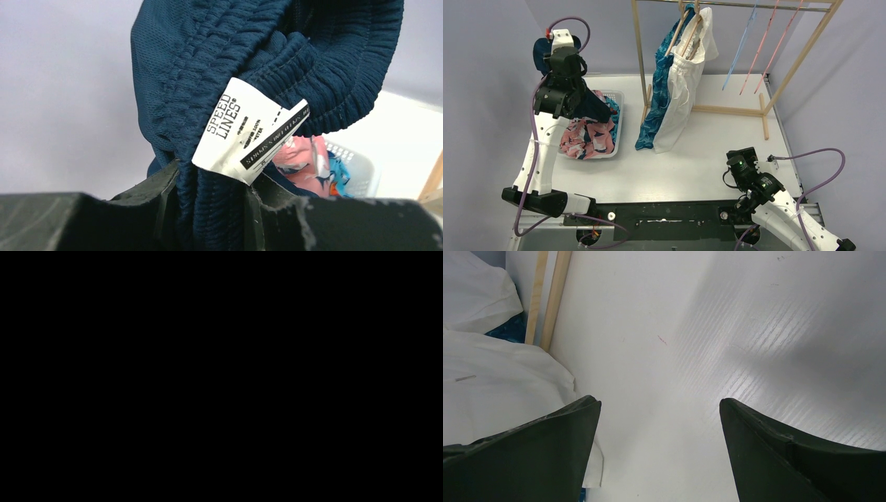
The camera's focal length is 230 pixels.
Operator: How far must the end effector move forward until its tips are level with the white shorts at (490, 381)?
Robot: 11.2 cm
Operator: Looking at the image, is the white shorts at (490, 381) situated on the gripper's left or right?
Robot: left
